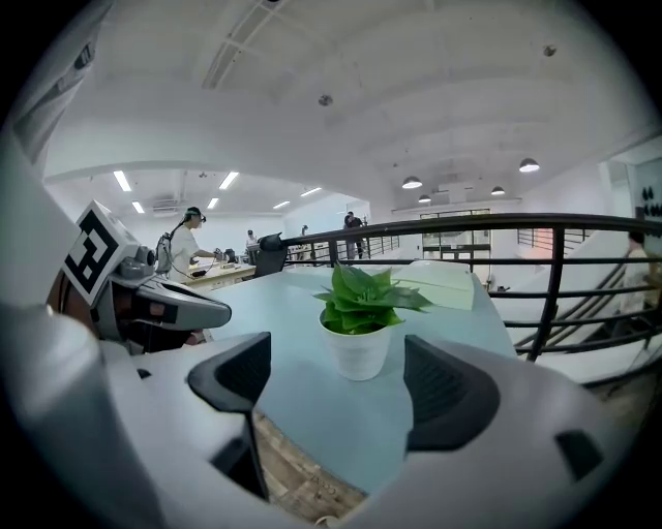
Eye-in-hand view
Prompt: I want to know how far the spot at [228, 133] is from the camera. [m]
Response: about 1.581 m

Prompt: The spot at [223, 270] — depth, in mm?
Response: about 1649 mm

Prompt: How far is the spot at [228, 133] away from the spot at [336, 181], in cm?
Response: about 264.3 cm

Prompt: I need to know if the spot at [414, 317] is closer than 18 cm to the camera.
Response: nope

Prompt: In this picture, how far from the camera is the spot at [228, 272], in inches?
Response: about 59.0 in

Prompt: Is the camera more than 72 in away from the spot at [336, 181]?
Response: yep

